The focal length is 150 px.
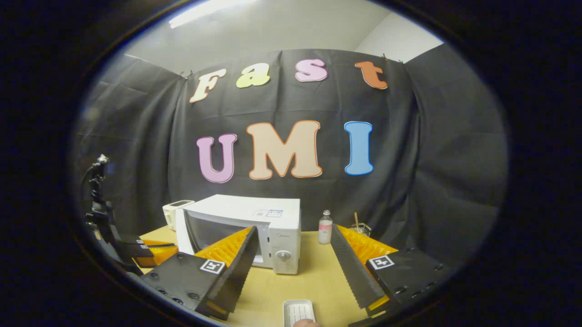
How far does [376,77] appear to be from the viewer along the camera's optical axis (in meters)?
0.654

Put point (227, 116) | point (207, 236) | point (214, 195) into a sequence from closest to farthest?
point (207, 236), point (214, 195), point (227, 116)

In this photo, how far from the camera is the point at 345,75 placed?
2.250ft

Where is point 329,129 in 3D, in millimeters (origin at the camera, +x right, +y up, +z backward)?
(192, 214, -696)

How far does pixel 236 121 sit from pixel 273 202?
53.8 cm

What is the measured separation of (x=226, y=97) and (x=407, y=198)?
132.1cm

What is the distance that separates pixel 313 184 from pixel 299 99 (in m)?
0.519

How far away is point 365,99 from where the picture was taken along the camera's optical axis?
670 mm

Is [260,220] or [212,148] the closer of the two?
[260,220]

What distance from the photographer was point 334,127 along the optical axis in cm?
69.3

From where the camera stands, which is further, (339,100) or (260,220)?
(339,100)

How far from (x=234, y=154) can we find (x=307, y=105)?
0.495 metres

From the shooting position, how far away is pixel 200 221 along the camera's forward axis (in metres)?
0.423

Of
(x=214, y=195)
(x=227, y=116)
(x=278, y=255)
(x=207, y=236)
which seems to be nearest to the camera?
(x=278, y=255)

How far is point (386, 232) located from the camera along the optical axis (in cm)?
68.4

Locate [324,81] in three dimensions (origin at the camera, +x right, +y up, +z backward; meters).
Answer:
(0.195, 0.576, -0.701)

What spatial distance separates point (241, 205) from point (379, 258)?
53.3 centimetres

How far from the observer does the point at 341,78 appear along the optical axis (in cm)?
68.9

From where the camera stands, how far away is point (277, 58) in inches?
28.50

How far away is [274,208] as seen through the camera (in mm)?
497

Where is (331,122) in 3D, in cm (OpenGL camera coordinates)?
(20.5, 25.9, -69.5)

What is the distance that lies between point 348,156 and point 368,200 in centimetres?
29.1

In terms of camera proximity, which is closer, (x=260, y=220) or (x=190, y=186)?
(x=260, y=220)
